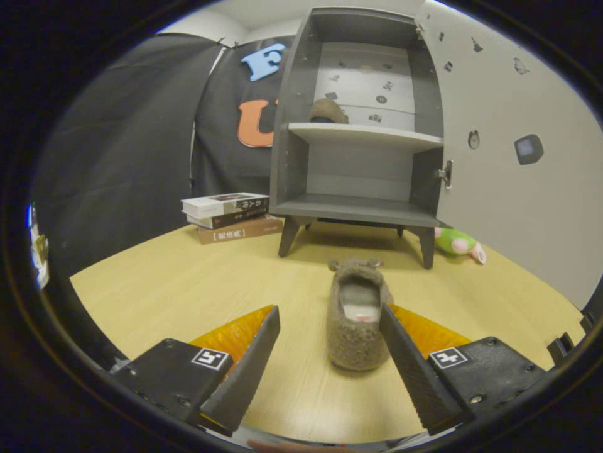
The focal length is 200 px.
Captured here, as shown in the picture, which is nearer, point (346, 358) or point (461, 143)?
point (346, 358)

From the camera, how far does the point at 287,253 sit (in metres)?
0.49

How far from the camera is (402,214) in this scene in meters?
0.39

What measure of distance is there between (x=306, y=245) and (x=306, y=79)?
55.5 centimetres

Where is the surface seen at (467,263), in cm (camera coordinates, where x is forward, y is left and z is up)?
(40.2, -44.6, -11.7)

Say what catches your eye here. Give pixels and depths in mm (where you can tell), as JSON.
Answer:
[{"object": "latch", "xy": [446, 173], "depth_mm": 305}, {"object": "grey fuzzy slipper", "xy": [357, 318]}, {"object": "shoe cabinet", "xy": [359, 132], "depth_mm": 377}, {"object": "wooden table", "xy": [171, 289], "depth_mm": 293}]

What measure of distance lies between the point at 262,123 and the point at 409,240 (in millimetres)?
828

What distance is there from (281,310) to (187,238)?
0.44 meters

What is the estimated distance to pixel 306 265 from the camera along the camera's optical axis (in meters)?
0.43

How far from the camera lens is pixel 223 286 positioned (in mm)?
330

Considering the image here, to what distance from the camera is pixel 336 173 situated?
2.004 feet

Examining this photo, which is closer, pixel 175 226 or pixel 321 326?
pixel 321 326

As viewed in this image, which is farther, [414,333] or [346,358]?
[346,358]

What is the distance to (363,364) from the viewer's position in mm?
139

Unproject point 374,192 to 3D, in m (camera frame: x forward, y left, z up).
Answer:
(0.601, -0.226, 0.125)

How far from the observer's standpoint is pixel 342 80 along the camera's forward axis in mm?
520

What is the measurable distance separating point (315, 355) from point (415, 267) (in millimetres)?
345

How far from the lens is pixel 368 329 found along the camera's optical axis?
139 millimetres
